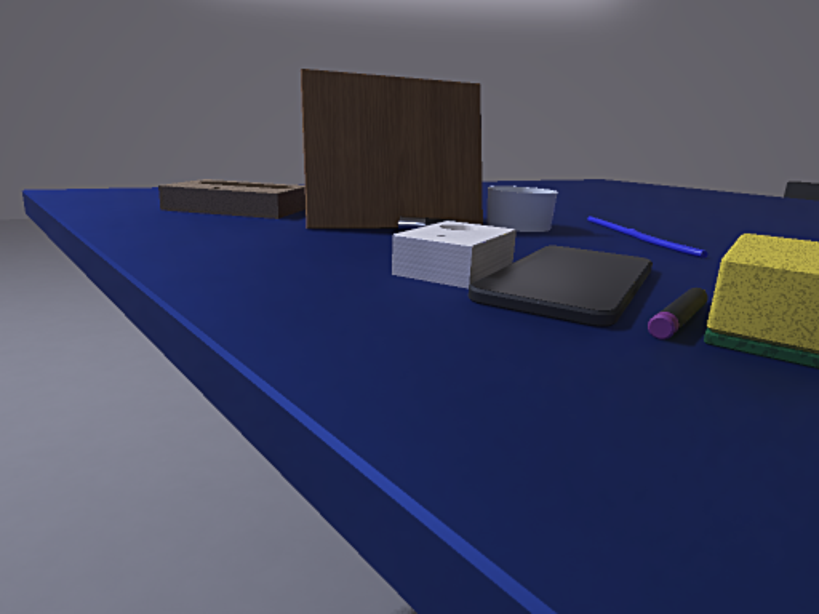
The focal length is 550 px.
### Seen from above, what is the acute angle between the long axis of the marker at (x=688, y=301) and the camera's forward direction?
38°

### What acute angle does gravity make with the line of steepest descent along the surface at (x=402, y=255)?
0°

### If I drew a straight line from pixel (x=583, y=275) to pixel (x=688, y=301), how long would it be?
6.6 cm

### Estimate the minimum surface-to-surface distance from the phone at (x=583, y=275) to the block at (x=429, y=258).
0.7 cm

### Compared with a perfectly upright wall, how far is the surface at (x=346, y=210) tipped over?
14°

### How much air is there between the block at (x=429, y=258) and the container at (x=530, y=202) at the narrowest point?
14.5 cm

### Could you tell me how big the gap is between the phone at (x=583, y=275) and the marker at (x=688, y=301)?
1.5 cm

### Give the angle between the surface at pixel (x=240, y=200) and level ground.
89°

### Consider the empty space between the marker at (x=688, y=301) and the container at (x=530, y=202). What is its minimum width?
22.5 cm

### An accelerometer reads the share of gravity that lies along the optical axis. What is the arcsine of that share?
17°

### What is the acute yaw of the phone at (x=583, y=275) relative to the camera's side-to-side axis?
60°

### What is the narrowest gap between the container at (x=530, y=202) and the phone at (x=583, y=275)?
11.0 cm

